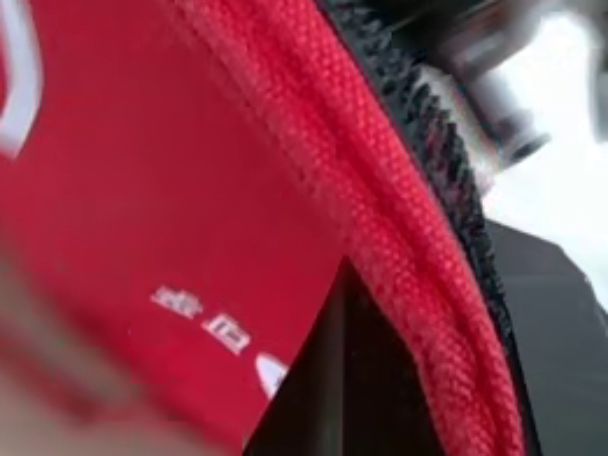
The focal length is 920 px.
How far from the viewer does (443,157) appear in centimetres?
7.0

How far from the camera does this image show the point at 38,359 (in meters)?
0.224

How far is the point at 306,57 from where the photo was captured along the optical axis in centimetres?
6.1

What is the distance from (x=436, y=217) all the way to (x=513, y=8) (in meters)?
0.214

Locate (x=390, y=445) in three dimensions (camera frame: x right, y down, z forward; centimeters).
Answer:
(0.6, 1.5, 6.2)

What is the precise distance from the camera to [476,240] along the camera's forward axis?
7.1cm

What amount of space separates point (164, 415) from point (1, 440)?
42 millimetres

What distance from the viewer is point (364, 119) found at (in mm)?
60

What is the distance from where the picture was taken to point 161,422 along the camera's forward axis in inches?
9.27

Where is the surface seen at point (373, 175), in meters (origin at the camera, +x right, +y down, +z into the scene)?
(0.005, -0.003, 0.060)

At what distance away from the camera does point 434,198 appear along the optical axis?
6.4 centimetres

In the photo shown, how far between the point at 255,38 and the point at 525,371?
30 millimetres

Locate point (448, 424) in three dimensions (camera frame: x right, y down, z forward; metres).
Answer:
(0.010, 0.013, 0.061)

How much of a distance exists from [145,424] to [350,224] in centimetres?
18.3

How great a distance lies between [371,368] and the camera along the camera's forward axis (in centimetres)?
6.8

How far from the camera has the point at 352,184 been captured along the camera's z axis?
61 mm
